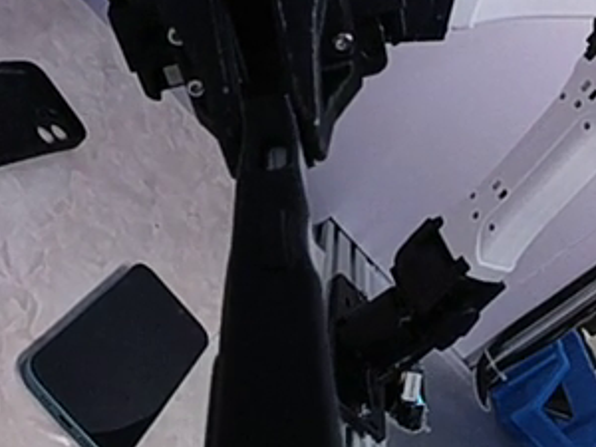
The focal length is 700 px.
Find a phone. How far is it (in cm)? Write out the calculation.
Position in the image: (110, 364)
Edge pixels: (73, 311), (162, 410)
Apparent size = sqrt((162 - 73)^2 + (410 - 311)^2) = 133 px
Actual size: about 7.5 cm
Distance from the camera = focal length * actual size / apparent size = 700 * 7.5 / 133 = 39.5 cm
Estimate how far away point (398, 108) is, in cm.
76.3
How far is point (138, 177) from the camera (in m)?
0.543
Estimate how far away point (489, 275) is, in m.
0.557
